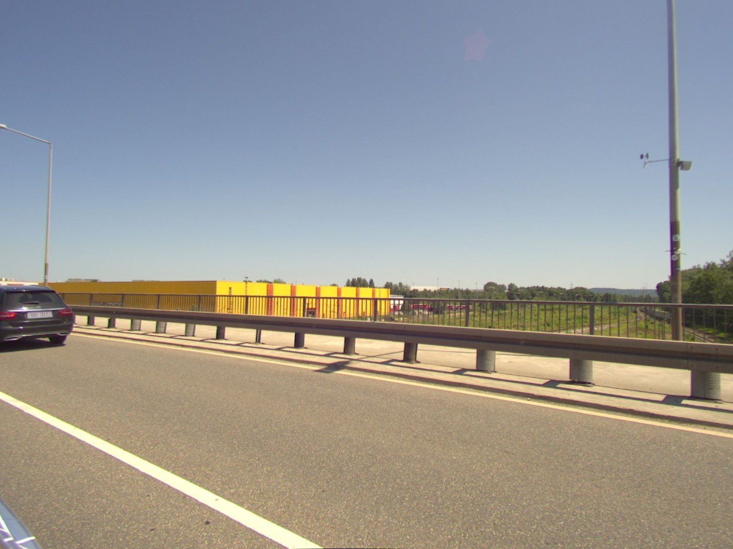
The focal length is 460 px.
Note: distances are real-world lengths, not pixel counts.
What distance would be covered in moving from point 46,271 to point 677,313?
25880mm

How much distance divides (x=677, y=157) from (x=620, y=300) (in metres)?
2.58

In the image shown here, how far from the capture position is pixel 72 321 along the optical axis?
10037 mm

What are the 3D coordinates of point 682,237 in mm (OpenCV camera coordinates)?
(5364, -616, 7958)

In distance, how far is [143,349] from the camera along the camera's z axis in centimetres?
1006

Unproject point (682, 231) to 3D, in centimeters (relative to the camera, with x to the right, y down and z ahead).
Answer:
(536, -71, 795)

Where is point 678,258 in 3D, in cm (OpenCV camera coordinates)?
(533, -26, 801)

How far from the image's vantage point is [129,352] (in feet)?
31.4

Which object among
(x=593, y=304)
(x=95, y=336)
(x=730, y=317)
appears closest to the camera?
(x=730, y=317)

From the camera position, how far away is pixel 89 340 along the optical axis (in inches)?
459

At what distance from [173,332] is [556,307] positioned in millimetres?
9698

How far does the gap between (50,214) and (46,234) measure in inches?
40.1

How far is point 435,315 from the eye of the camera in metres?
10.6

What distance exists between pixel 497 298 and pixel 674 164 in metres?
3.82

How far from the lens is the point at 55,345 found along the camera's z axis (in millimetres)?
10602

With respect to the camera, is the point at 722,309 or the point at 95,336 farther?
the point at 95,336

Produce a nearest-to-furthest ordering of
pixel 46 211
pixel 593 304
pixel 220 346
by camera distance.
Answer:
pixel 593 304
pixel 220 346
pixel 46 211

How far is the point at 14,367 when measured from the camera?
776cm

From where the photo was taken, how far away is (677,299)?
7963 millimetres

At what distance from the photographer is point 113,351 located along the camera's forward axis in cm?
950

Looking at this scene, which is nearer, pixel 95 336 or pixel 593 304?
pixel 593 304

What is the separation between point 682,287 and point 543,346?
142 inches

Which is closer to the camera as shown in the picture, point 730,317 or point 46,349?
point 730,317
